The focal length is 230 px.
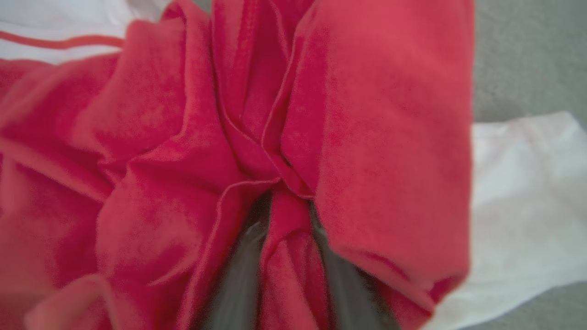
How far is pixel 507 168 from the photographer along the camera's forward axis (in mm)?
79

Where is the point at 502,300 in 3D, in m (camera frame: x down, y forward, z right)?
(0.052, 0.075, 0.076)

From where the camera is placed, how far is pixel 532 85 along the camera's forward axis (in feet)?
0.278

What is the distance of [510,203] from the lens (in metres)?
0.079

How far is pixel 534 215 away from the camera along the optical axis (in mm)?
77

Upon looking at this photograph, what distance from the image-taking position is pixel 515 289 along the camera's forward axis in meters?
0.074

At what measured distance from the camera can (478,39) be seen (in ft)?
0.285

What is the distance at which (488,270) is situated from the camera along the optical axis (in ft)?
0.245

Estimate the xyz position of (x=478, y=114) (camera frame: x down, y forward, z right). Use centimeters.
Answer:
(-1.6, 8.3, 7.1)

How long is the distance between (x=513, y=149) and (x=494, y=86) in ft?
0.083

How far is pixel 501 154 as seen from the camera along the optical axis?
0.080m

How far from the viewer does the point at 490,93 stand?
0.275 ft

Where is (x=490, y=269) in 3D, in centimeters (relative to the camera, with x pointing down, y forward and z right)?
(3.9, 7.4, 6.9)
